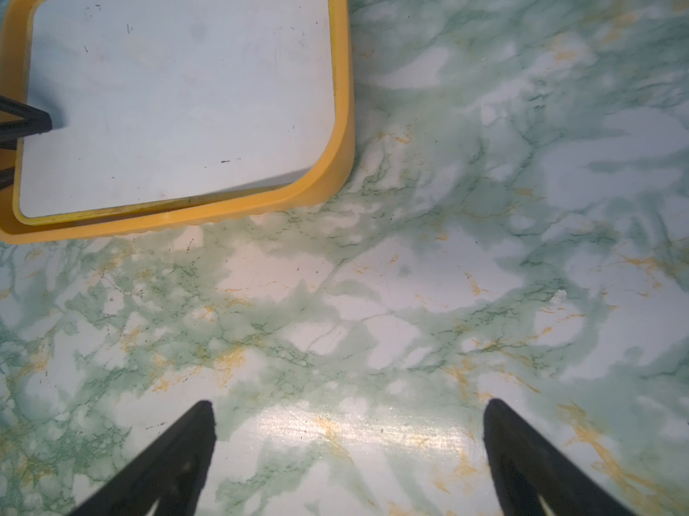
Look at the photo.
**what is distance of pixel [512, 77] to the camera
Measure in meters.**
around 0.210 m

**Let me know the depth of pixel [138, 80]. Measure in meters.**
around 0.232 m

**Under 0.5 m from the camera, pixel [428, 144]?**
yes

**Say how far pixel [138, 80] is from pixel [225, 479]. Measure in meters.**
around 0.319 m

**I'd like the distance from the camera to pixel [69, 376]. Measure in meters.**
around 0.300 m

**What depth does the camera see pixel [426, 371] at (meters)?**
around 0.212 m

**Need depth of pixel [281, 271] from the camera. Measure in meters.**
around 0.247 m

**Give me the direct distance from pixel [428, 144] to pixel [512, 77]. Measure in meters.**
around 0.072 m

